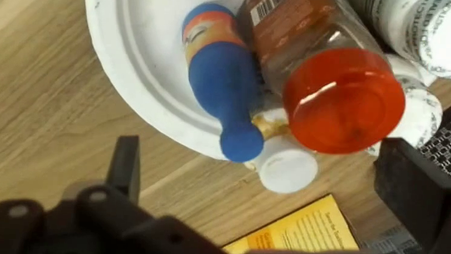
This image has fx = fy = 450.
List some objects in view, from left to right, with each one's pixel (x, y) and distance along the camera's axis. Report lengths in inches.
blue toy bottle: [222, 73], 7.8 in
white-capped small bottle: [283, 166], 7.8 in
white-capped small bottle: [422, 117], 8.1 in

